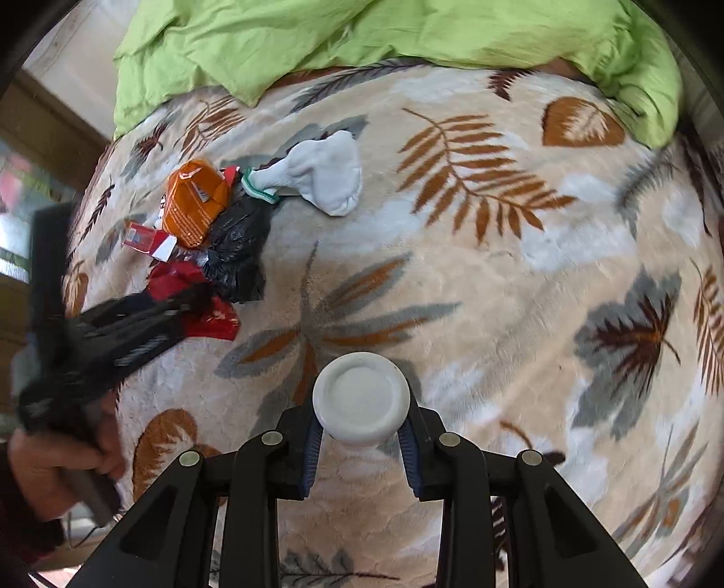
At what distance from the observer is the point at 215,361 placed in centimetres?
20.3

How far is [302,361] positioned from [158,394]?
0.158 meters

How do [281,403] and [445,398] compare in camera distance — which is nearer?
[445,398]

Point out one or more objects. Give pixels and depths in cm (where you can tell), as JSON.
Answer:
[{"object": "white round bottle", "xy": [359, 401], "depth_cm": 7.9}, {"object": "white sock", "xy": [325, 171], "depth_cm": 17.0}, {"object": "crumpled green duvet", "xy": [362, 41]}]

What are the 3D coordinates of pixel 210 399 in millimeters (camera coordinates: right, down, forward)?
(-120, 71, 196)

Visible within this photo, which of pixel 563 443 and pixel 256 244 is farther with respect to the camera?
pixel 256 244

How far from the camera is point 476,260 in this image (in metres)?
0.177

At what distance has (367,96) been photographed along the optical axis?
236mm

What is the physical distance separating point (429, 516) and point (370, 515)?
1.57 inches

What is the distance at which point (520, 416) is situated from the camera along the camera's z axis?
0.482 ft

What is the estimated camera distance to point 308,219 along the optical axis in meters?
0.210

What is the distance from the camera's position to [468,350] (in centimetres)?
16.6

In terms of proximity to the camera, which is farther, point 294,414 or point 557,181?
point 557,181

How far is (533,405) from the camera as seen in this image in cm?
14.6

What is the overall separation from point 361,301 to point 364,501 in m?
0.138

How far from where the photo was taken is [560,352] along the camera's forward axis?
14.8 centimetres

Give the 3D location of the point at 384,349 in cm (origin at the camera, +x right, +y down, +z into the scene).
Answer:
(1.8, 2.5, 17.9)

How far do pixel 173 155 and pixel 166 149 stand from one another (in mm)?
40
